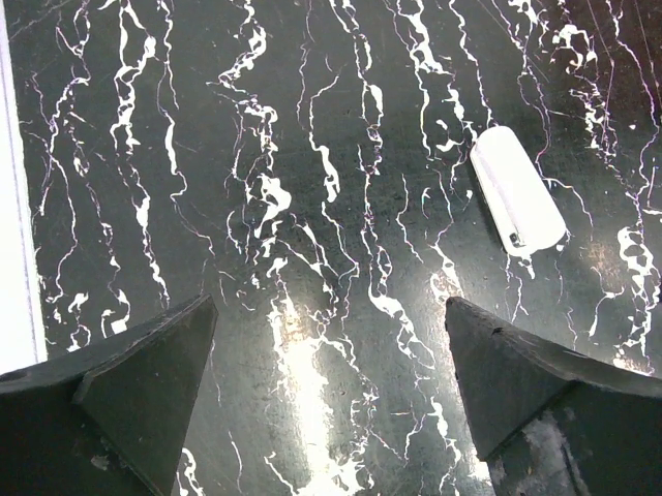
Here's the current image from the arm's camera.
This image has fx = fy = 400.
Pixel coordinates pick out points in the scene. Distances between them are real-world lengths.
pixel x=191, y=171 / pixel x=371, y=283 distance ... 196 millimetres
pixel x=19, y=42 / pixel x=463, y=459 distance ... 574 millimetres
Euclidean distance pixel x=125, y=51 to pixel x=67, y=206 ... 161 millimetres
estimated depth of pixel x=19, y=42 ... 396 millimetres
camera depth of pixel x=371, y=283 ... 357 millimetres
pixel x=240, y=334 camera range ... 361 millimetres
